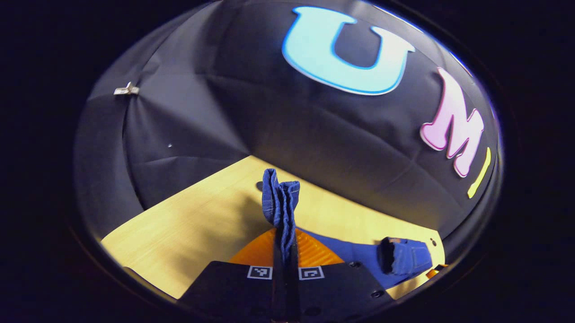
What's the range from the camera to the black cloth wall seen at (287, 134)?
Approx. 38.0 centimeters.
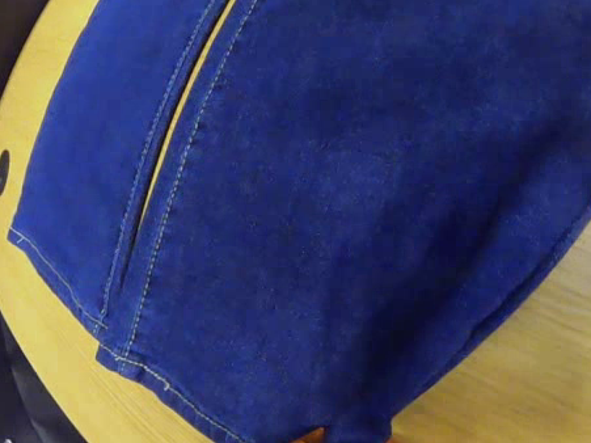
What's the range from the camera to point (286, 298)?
Approx. 14.9 centimeters.
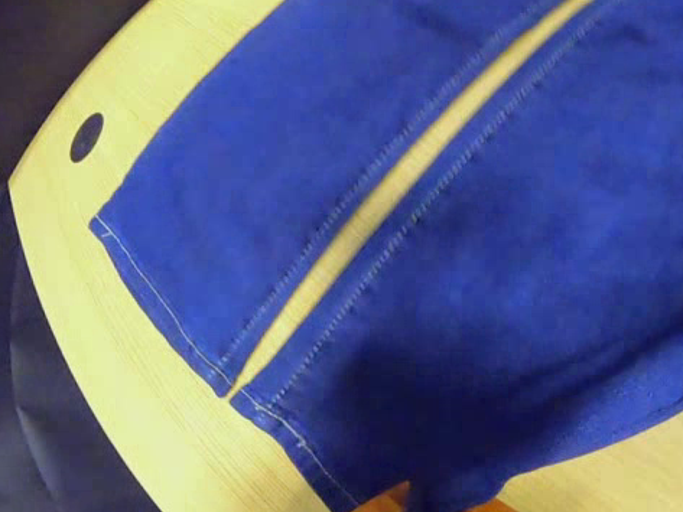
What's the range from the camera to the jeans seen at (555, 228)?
Approx. 18.3 centimeters.
